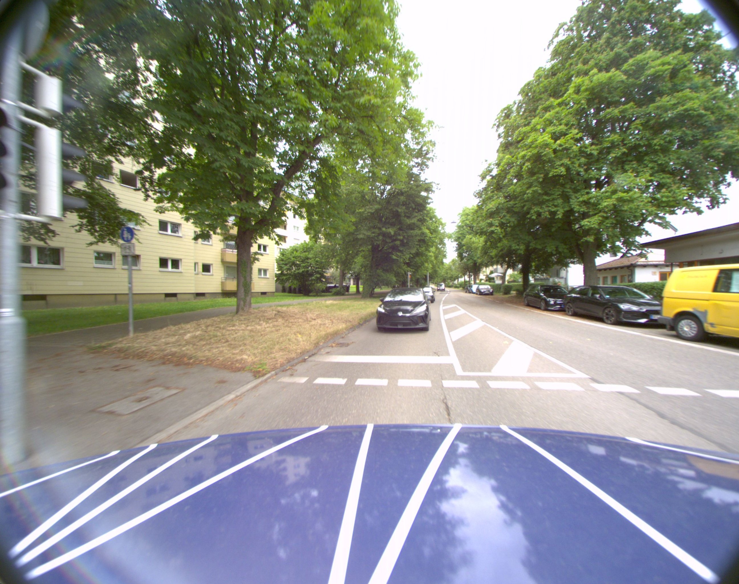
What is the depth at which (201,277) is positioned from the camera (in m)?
22.2

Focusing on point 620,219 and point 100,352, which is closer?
point 100,352

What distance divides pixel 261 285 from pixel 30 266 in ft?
51.0

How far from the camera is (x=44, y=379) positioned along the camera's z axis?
461 cm

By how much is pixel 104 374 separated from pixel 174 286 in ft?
56.2

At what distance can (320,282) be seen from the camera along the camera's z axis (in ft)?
110

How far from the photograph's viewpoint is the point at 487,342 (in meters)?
7.32

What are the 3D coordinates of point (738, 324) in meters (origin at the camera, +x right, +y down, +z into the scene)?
(8.01, 0.64, 5.67)

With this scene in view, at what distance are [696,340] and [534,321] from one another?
4652mm

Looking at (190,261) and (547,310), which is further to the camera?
(190,261)

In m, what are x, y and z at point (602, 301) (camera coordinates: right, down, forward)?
(9.04, 0.26, 10.15)

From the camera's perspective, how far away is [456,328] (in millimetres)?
9752

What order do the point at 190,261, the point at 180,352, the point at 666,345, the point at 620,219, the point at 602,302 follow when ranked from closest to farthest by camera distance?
the point at 180,352 → the point at 666,345 → the point at 602,302 → the point at 620,219 → the point at 190,261

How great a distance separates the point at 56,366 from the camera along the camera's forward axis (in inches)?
208

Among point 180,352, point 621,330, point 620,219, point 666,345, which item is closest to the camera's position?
point 180,352

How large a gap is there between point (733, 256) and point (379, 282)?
69.5 ft

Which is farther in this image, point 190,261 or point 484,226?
point 190,261

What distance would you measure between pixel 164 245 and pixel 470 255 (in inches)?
1805

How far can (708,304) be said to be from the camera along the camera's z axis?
6271 mm

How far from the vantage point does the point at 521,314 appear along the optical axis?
44.6 feet

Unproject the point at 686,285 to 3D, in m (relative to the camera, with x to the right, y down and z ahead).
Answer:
(8.31, -0.24, 6.82)

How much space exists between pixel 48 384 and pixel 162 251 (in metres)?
17.3

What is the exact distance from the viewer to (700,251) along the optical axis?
46.7 ft
